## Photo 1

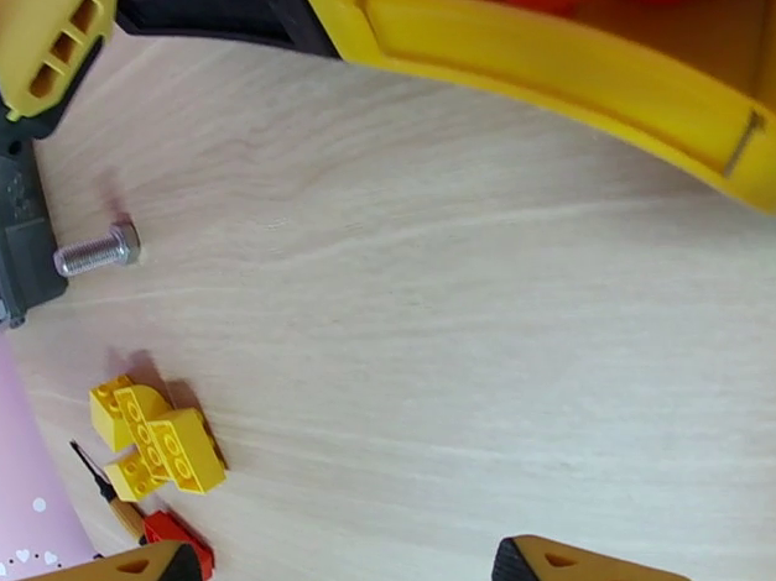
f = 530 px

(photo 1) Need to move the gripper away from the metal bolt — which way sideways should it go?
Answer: Right.
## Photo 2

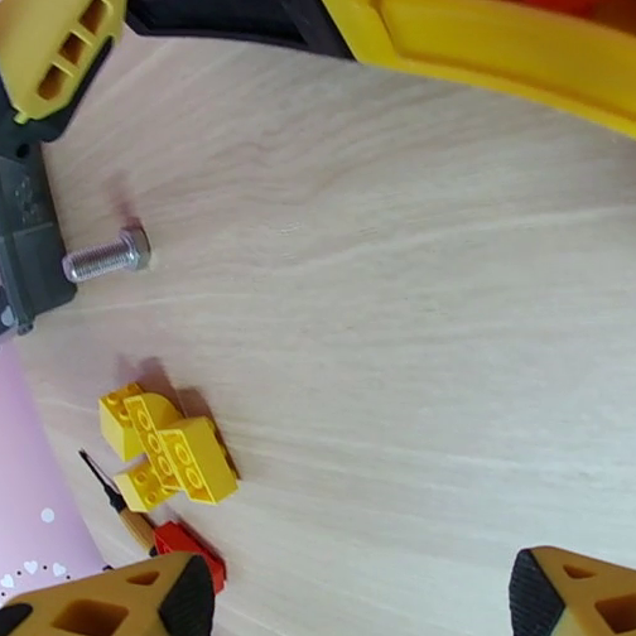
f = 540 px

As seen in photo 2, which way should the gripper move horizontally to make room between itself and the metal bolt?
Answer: Right.
